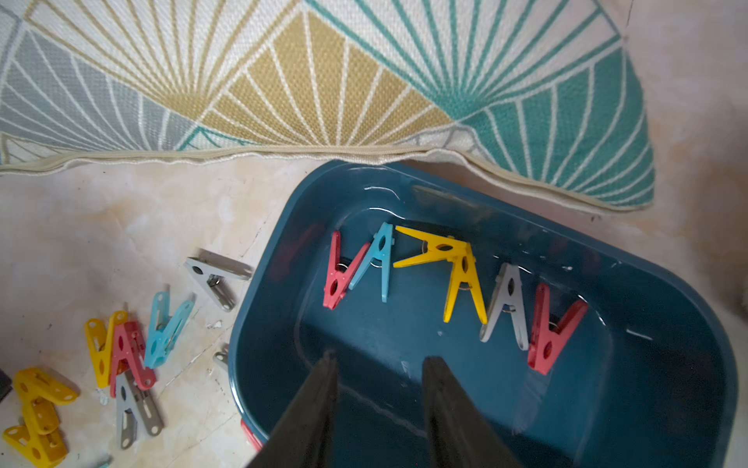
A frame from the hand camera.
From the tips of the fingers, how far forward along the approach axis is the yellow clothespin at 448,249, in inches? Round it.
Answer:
4 inches
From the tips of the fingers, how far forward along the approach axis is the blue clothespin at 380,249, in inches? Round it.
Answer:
5 inches
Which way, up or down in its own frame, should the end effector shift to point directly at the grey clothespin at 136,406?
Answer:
down
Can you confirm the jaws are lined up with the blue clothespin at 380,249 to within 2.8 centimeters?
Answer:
yes
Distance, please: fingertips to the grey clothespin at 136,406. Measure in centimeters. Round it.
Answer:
24 centimeters
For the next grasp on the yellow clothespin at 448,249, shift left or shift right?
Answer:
right
